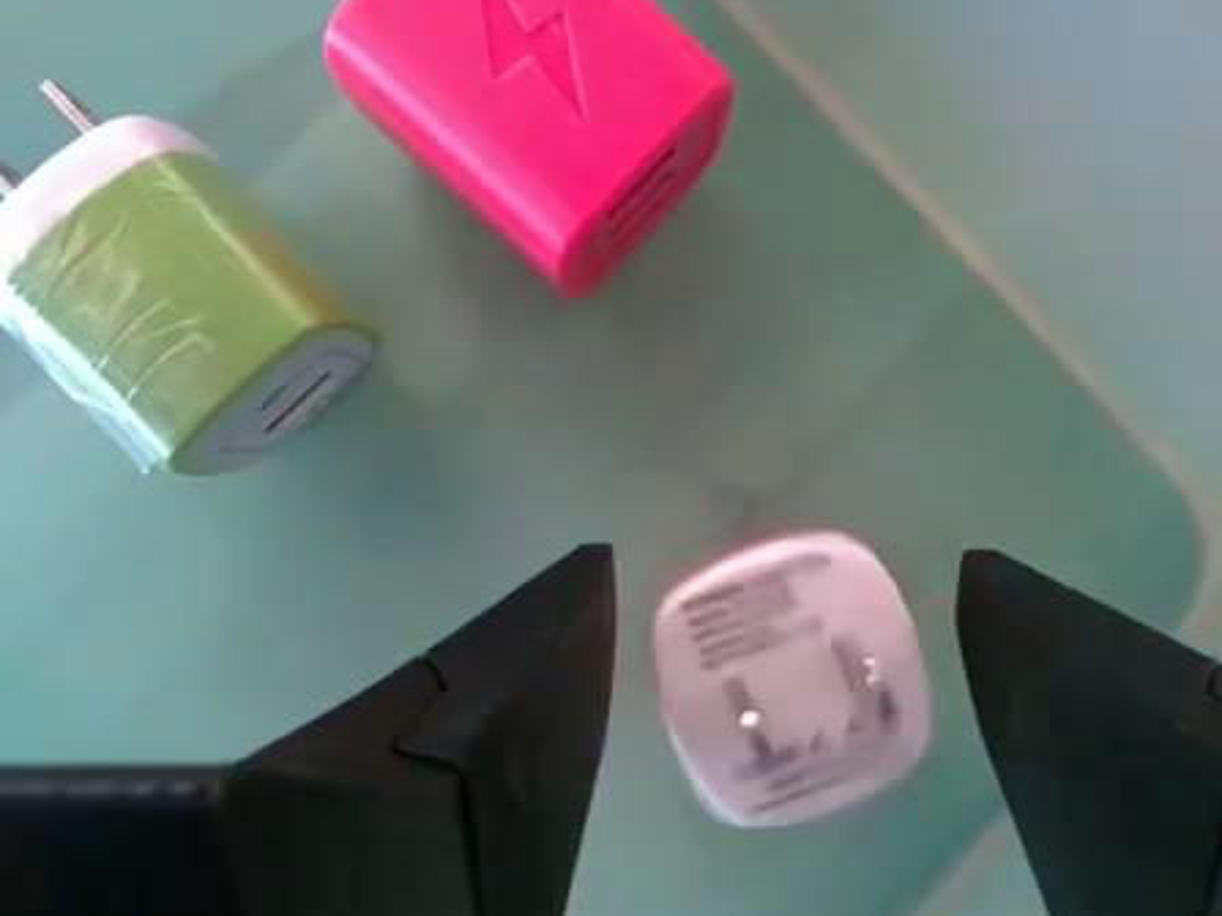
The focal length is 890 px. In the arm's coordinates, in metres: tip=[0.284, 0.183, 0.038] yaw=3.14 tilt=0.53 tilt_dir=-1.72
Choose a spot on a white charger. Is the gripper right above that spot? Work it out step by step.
White charger: at (780, 684)
Spot straight below the gripper: (787, 602)
Error right in the picture ≈ -0.001 m
Error up in the picture ≈ -0.009 m
Picture right, in the arm's axes = (cos(yaw), sin(yaw)) = (cos(3.14), sin(3.14)) = (-1.000, 0.002)
Picture up, in the arm's axes = (-sin(yaw), cos(yaw)) = (-0.002, -1.000)
Move = error right × picture right + error up × picture up = -0.001 × (-1.000, 0.002) + (-0.009) × (-0.002, -1.000) = (0.001, 0.009) m
Goal = tip + move = (0.284, 0.183) + (0.001, 0.009) = (0.285, 0.192) m
Length of the move = √(0.001² + 0.009²) = 0.009 m
Lined up (within 0.02 m)? 0.009 < 0.02, so yes
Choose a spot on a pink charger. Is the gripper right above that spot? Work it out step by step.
Pink charger: at (542, 97)
Spot straight below the gripper: (787, 602)
Error right in the picture ≈ -0.030 m
Error up in the picture ≈ 0.062 m
Picture right, in the arm's axes = (cos(yaw), sin(yaw)) = (cos(3.14), sin(3.14)) = (-1.000, 0.002)
Picture up, in the arm's axes = (-sin(yaw), cos(yaw)) = (-0.002, -1.000)
Move = error right × picture right + error up × picture up = -0.030 × (-1.000, 0.002) + 0.062 × (-0.002, -1.000) = (0.030, -0.062) m
Goal = tip + move = (0.284, 0.183) + (0.030, -0.062) = (0.314, 0.121) m
Length of the move = √(0.030² + (-0.062)²) = 0.069 m
Lined up (within 0.02 m)? 0.069 ≥ 0.02, so no
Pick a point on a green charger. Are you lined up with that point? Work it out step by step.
Green charger: at (168, 288)
Spot straight below the gripper: (787, 602)
Error right in the picture ≈ -0.076 m
Error up in the picture ≈ 0.038 m
Picture right, in the arm's axes = (cos(yaw), sin(yaw)) = (cos(3.14), sin(3.14)) = (-1.000, 0.002)
Picture up, in the arm's axes = (-sin(yaw), cos(yaw)) = (-0.002, -1.000)
Move = error right × picture right + error up × picture up = -0.076 × (-1.000, 0.002) + 0.038 × (-0.002, -1.000) = (0.076, -0.038) m
Goal = tip + move = (0.284, 0.183) + (0.076, -0.038) = (0.360, 0.145) m
Length of the move = √(0.076² + (-0.038)²) = 0.085 m
Lined up (within 0.02 m)? 0.085 ≥ 0.02, so no
